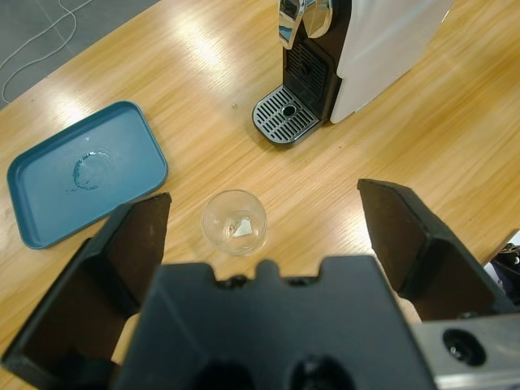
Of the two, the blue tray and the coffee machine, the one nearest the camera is the coffee machine.
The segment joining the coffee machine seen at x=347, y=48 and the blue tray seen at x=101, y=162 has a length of 37.5 centimeters.
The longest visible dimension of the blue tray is 23.8 centimeters.
